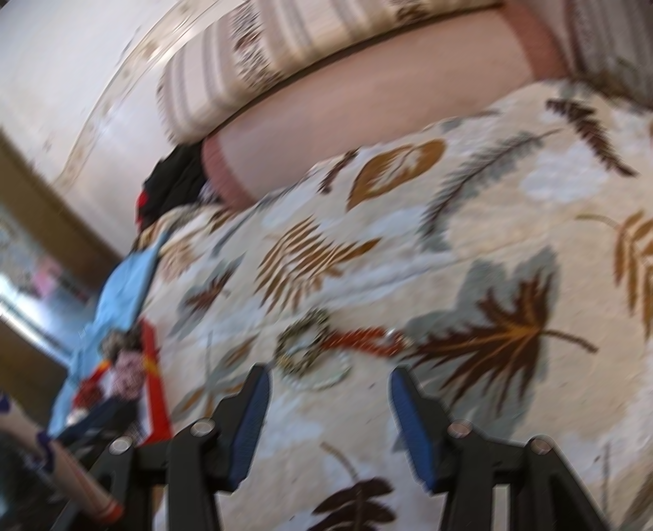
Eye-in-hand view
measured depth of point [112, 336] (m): 0.346
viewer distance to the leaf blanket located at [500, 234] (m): 0.214
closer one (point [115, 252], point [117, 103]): point [117, 103]
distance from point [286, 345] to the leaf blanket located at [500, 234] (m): 0.215
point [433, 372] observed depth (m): 0.174
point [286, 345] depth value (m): 0.259
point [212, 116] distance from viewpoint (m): 0.486
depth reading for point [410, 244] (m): 0.262
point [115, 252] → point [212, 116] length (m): 1.048
